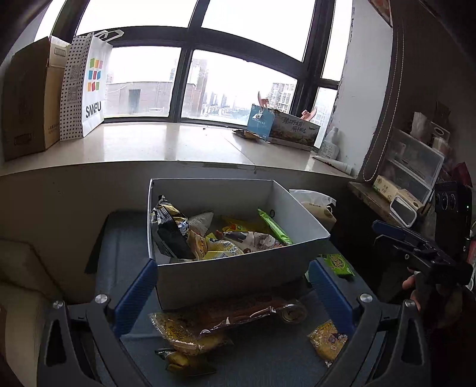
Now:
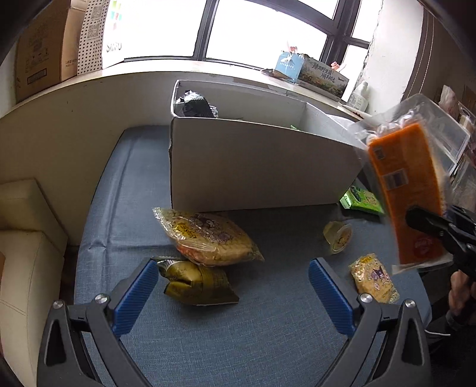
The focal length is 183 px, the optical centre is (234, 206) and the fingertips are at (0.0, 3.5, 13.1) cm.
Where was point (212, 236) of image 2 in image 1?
[194, 335]
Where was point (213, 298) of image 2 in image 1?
[198, 371]
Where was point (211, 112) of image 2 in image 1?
[182, 233]
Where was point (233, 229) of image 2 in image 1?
[208, 326]
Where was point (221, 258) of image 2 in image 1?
[200, 350]
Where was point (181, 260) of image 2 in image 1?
[174, 350]
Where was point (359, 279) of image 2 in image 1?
[317, 345]
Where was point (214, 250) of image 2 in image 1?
[195, 347]
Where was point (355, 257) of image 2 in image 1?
[314, 326]
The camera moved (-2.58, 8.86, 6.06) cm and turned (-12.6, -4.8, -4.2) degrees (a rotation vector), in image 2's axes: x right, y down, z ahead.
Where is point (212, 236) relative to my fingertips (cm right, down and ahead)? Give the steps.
Same point in image 1: (194, 335)
Lens distortion: too large to triangulate
Estimated depth ≈ 16.1 cm
Right of the camera = (x − centre x) × depth ÷ focal length = (212 − 234) × 16.1 ÷ 183 = -1.9 cm
Down from the camera = (y − centre y) × depth ÷ focal length = (236 − 206) × 16.1 ÷ 183 = 2.6 cm
From the fingertips = (right, down, depth) − fingertips = (-1.9, 2.6, 16.1) − (0.0, 3.5, 13.1) = (-1.9, -0.9, 3.0) cm
Between the fingers? no
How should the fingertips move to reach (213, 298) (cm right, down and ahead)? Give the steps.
Same point in image 1: (198, 371)
Lens distortion: too large to triangulate
Estimated depth ≈ 14.5 cm
Right of the camera ≈ -1.8 cm
Down from the camera ≈ 8.0 cm
From the fingertips = (right, down, depth) − fingertips = (-1.8, 8.0, 14.5) − (0.0, 3.5, 13.1) = (-1.8, 4.5, 1.4) cm
Between the fingers? no
